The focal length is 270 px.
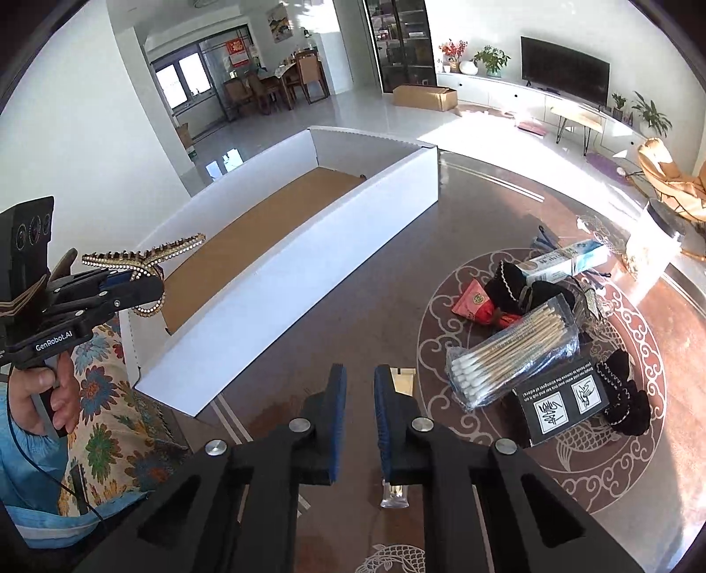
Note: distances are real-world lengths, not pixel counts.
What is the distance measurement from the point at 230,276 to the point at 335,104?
3.85m

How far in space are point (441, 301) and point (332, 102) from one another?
4138 millimetres

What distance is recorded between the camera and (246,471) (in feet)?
0.21

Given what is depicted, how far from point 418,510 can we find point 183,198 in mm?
2470

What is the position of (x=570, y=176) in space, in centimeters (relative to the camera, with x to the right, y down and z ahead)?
(149.5, -89.6, 129.6)

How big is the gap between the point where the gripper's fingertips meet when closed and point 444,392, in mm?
146

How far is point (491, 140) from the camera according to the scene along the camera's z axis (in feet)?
5.51

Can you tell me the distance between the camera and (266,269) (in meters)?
0.26

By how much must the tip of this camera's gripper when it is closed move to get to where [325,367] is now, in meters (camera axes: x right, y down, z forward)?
(-0.035, 0.031, 0.149)

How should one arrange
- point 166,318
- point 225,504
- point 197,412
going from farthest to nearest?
point 166,318
point 197,412
point 225,504

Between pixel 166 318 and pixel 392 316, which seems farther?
pixel 166 318

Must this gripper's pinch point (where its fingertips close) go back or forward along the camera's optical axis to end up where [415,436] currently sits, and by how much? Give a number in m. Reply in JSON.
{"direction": "back", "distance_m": 0.055}

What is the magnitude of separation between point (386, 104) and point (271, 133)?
1.46 metres

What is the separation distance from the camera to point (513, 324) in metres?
0.22

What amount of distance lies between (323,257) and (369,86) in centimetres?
479.7

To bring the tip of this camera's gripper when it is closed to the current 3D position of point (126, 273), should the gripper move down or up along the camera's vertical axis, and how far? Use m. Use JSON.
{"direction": "up", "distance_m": 0.058}

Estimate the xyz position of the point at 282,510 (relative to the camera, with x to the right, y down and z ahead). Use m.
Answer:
(-0.018, 0.048, 0.048)

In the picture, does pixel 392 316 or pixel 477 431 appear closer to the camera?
pixel 477 431

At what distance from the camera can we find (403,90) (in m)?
2.26

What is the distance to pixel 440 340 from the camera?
0.893 ft

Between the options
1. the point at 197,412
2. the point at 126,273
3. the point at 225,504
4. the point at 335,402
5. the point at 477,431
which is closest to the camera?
the point at 225,504

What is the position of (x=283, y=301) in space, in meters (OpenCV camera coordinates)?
(-0.083, -0.002, 0.295)

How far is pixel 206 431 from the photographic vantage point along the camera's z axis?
0.25m

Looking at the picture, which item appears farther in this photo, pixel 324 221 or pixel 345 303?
pixel 345 303

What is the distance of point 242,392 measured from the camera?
278mm

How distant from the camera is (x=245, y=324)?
10.56 inches

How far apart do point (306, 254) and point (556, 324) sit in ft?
0.87
